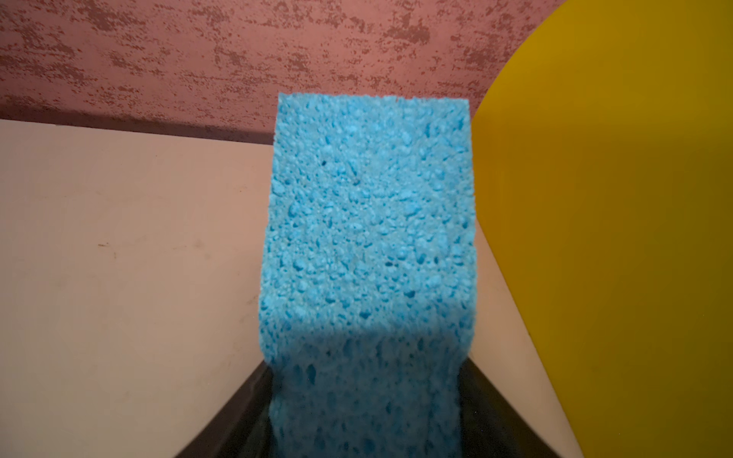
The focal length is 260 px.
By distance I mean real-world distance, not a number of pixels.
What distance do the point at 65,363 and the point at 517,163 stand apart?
0.21 meters

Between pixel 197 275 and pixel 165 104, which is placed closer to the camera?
pixel 197 275

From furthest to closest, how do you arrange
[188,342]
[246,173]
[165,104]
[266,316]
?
1. [165,104]
2. [246,173]
3. [188,342]
4. [266,316]

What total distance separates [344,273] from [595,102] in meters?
0.12

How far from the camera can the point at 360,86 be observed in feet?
0.92

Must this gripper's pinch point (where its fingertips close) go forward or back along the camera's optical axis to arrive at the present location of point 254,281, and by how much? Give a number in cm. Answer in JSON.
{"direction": "forward", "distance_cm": 2.8}

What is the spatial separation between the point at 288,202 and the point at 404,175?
0.132 ft

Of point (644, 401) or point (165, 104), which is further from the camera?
point (165, 104)

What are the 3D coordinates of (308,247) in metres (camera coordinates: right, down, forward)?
(-0.017, 0.007, 0.085)

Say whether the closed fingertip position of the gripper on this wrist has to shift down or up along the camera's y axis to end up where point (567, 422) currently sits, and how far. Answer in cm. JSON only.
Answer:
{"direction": "down", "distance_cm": 2.6}

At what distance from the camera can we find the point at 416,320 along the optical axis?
0.08 m

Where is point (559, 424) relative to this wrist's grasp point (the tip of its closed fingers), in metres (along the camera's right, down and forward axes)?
(0.082, 0.026, 0.010)

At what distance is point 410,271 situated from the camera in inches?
3.35

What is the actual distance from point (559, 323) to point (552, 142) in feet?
0.25

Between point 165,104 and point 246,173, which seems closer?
point 246,173

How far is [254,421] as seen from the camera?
0.07 m

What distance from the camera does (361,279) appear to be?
8.4 centimetres

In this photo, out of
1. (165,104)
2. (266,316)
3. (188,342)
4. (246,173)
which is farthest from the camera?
(165,104)

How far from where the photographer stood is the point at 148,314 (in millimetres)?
107

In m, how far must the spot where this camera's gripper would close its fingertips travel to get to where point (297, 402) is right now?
0.02

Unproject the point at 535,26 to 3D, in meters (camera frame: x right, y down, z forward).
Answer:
(0.168, -0.179, 0.249)

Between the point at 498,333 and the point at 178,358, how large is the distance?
14.0 cm

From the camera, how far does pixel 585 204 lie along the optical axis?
10.4 cm

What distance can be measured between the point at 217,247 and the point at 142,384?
57mm

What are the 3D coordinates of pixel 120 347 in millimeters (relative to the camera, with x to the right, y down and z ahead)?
(-92, 44, 98)

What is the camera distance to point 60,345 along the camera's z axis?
95mm

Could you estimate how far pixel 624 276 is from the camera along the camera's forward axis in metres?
0.09
